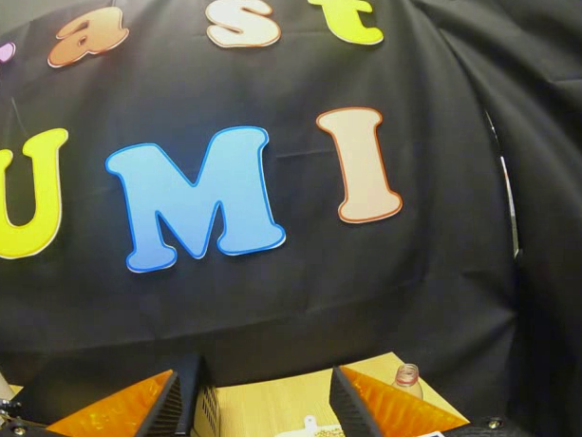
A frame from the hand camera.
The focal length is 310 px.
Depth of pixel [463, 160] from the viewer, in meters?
Roughly 0.671 m.

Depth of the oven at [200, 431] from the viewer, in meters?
Roughly 0.298 m.

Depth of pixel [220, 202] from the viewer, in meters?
Roughly 0.576 m.

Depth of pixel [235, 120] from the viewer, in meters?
Roughly 0.589 m.

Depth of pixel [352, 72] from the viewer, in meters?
Roughly 0.654 m.

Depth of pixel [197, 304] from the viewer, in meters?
Roughly 0.570 m.

